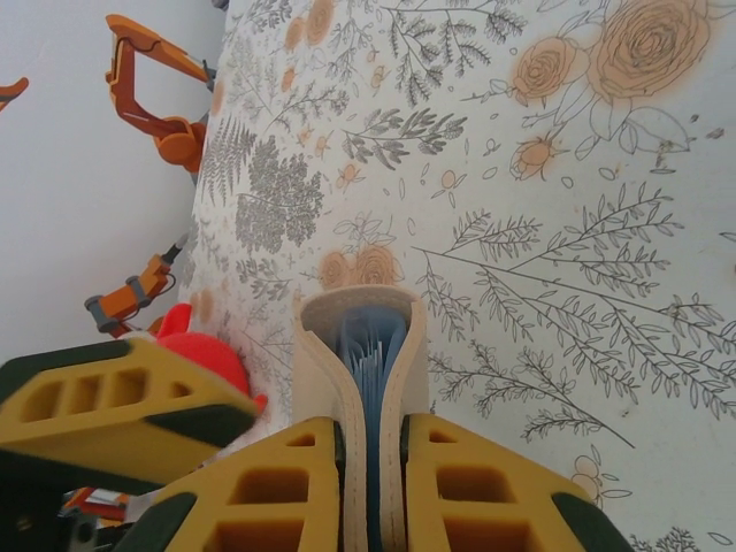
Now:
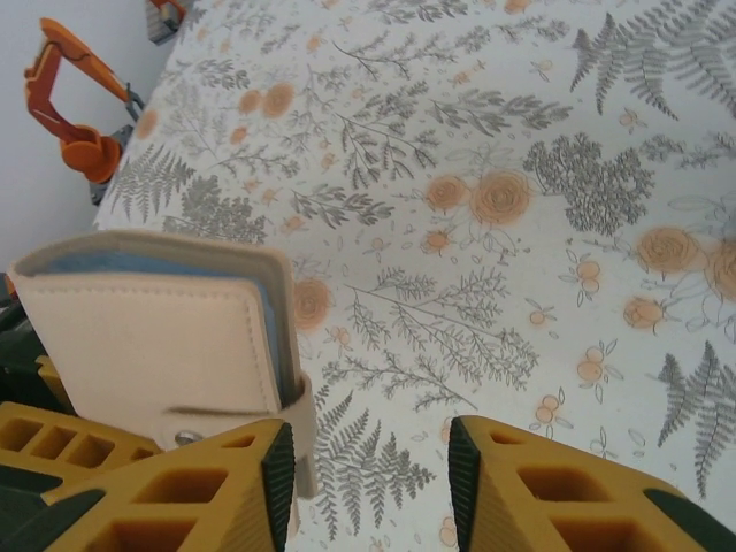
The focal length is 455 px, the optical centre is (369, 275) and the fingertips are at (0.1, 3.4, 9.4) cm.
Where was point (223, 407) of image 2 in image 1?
out of view
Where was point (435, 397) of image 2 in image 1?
[555, 419]
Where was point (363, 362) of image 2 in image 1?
[446, 360]
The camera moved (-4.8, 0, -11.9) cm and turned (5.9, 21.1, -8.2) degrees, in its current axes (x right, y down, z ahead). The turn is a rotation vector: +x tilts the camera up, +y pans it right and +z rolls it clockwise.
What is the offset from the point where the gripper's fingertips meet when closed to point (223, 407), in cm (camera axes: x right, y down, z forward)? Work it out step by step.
Same point in image 1: out of view, so can't triangulate
Depth: about 12.8 cm
Right of the camera = (x - centre x) * depth / focal length = (223 - 369) * 12.8 / 455 = -4.1 cm
Down from the camera = (y - centre y) * depth / focal length = (407 - 275) * 12.8 / 455 = 3.7 cm
Offset = (right, down, depth) - fingertips = (-4.1, 3.7, 12.8) - (0.1, 3.4, 9.4) = (-4.2, 0.3, 3.4) cm
Between the fingers? no
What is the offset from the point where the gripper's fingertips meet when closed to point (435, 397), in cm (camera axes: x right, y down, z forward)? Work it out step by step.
Same point in image 1: (555, 419)
Lens distortion: small
Corrected for the turn = (555, 419) rotated by (-5.9, -21.1, 8.2) degrees = (357, 474)
Shift in x = 357 - 435 = -78 px
Pixels from centre = 357 - 369 = -12 px
Depth = (focal length * move right - pixels from centre * move ahead) / shift = (455 * (-4.8) - (-12) * (-11.9)) / (-78) = (-2184 - 142.8) / (-78) = -2326.8 / (-78) = 29.8 cm
Right of the camera = (x - centre x) * depth / focal length = (435 - 369) * 29.8 / 455 = 4.3 cm
Down from the camera = (y - centre y) * depth / focal length = (397 - 275) * 29.8 / 455 = 8.0 cm
Offset = (right, down, depth) - fingertips = (4.3, 8.0, 29.8) - (0.1, 3.4, 9.4) = (4.2, 4.6, 20.4) cm
Between the fingers? no
